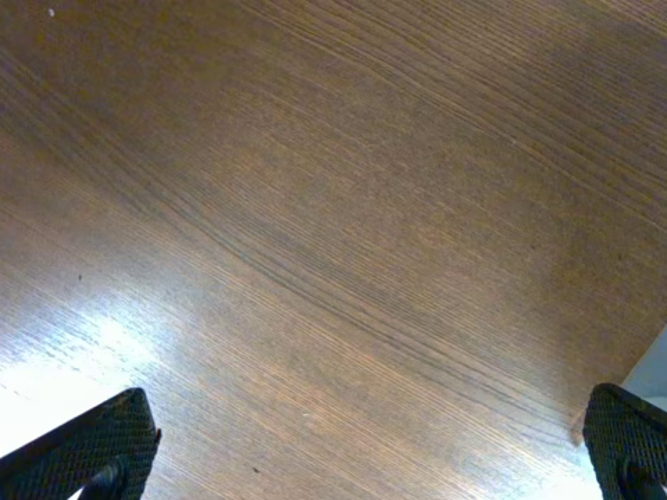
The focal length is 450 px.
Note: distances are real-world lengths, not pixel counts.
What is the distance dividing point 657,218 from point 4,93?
494 millimetres

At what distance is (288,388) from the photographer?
348 mm

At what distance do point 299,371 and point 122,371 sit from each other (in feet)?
0.489

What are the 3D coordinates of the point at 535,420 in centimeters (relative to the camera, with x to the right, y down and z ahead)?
(14.3, 12.1, 30.6)

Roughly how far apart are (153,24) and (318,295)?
0.771 feet

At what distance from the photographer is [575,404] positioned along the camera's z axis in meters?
0.299

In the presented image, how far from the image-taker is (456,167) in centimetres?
30.3

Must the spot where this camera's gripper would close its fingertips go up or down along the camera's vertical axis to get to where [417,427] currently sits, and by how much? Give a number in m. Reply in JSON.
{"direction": "down", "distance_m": 0.097}

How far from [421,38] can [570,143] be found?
122 mm

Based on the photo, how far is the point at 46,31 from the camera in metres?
0.366

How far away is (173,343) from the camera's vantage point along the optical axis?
1.205 ft

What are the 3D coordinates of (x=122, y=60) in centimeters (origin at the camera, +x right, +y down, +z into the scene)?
(-15.8, -14.3, 35.4)

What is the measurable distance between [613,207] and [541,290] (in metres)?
0.072

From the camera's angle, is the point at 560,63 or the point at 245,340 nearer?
the point at 560,63

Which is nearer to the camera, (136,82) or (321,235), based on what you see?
(321,235)

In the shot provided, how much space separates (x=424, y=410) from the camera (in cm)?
32.5

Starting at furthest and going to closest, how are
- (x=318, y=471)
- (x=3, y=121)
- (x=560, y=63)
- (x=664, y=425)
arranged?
(x=3, y=121) > (x=318, y=471) > (x=560, y=63) > (x=664, y=425)

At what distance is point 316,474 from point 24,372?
0.262m

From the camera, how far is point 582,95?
0.280 metres

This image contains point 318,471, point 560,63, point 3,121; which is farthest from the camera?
point 3,121

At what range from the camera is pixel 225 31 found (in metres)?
0.333

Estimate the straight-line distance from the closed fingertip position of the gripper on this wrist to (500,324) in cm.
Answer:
23.8

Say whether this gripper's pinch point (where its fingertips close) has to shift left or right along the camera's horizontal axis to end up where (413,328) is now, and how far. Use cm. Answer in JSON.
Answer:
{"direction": "right", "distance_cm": 5.0}

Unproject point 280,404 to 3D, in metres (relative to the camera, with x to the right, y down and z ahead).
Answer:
(-0.040, 0.119, 0.351)

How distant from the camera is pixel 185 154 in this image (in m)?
0.349

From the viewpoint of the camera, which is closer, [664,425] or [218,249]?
[664,425]

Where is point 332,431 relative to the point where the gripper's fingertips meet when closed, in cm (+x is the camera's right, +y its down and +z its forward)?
(-0.8, 10.4, 24.9)
